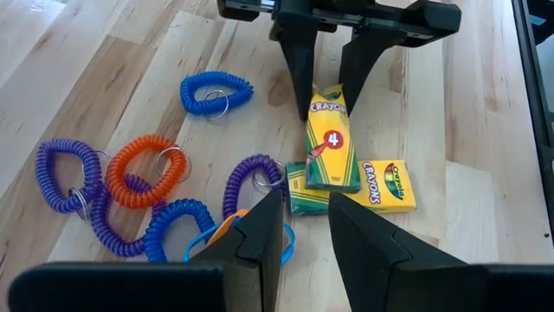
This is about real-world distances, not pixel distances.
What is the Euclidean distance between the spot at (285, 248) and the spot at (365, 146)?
10.8 centimeters.
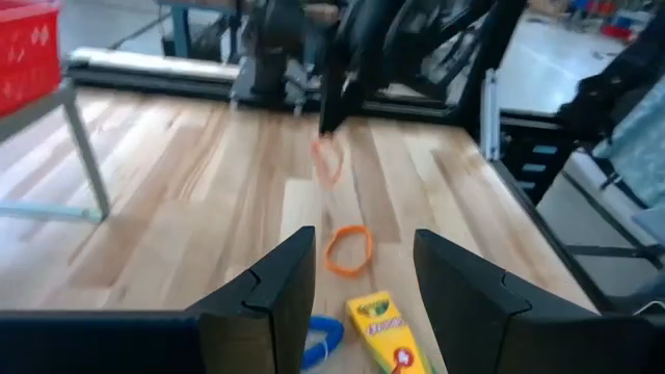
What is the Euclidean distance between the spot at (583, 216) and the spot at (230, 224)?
226.3 centimeters.
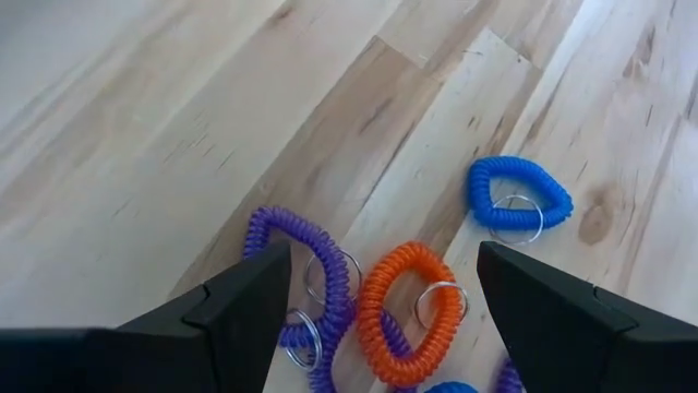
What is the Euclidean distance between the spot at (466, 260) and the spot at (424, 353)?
5.0 centimeters.
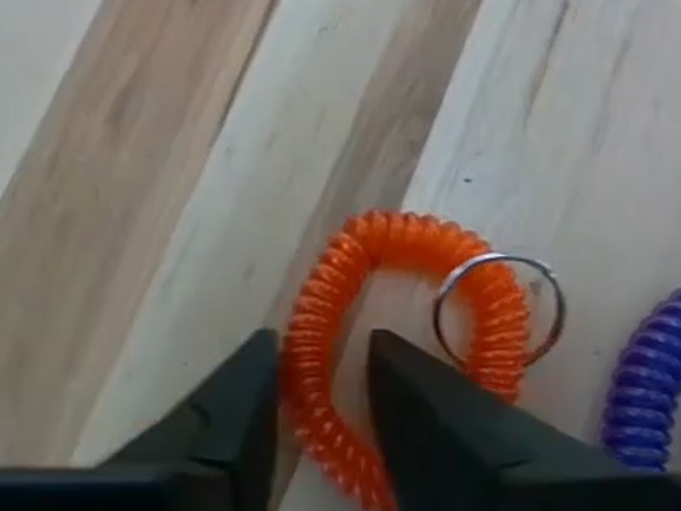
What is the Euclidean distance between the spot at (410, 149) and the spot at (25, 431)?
7.8 centimeters.
